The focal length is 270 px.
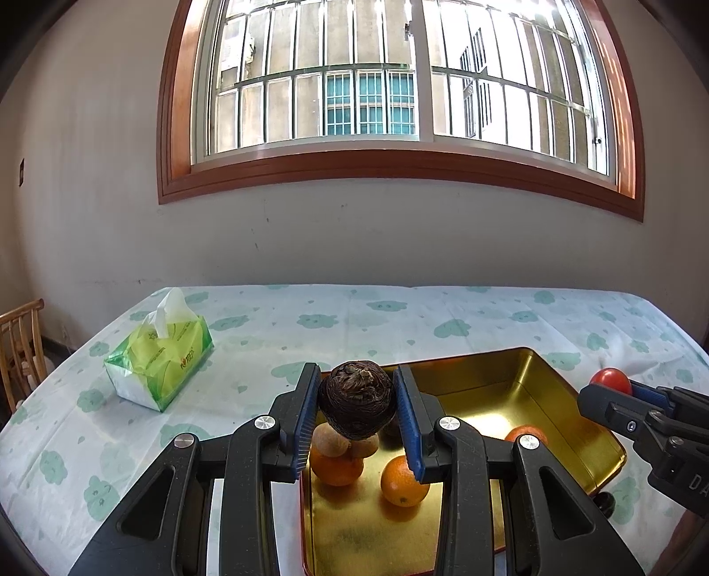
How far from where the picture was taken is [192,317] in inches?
11.64

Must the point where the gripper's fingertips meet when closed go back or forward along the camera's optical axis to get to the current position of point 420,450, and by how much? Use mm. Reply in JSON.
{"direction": "back", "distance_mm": 59}

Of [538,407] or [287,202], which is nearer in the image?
[538,407]

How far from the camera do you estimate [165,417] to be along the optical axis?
22.1 cm

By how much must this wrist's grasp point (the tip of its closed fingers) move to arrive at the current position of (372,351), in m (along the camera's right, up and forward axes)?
(0.021, -0.031, 0.219)

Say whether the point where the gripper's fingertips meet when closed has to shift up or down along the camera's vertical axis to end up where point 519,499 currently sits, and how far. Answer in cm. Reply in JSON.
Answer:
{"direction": "down", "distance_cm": 2.0}

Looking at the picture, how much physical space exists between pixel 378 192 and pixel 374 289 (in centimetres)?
23.3

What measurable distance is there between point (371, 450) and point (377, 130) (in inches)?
32.83

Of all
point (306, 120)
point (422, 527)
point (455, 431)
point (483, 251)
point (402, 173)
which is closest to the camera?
point (455, 431)

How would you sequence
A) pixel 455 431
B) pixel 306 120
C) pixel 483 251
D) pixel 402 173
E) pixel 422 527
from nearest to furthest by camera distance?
pixel 455 431 → pixel 422 527 → pixel 402 173 → pixel 483 251 → pixel 306 120

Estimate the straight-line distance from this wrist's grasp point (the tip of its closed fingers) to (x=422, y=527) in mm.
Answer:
133

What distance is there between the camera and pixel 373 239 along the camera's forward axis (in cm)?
63.3

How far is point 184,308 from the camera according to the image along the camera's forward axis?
0.28 metres

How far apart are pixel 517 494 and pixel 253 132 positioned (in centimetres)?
101.0

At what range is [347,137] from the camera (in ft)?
2.15

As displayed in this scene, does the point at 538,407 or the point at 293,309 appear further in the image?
the point at 293,309

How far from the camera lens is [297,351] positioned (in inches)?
13.74

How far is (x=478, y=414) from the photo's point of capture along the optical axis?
236 millimetres

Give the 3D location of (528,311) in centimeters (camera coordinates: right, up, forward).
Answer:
(31.8, -2.1, 43.4)

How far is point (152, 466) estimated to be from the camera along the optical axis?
5.1 cm

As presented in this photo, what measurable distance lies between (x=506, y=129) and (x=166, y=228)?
1122 mm

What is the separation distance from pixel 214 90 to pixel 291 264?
2.360 ft

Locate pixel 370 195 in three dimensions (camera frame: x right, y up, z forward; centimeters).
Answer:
(3.1, 24.1, 59.5)

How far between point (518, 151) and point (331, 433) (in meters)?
0.82

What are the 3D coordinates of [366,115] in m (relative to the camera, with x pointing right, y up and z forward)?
(0.030, 0.570, 0.704)

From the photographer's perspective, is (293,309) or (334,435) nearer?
(334,435)

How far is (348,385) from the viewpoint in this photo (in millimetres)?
106
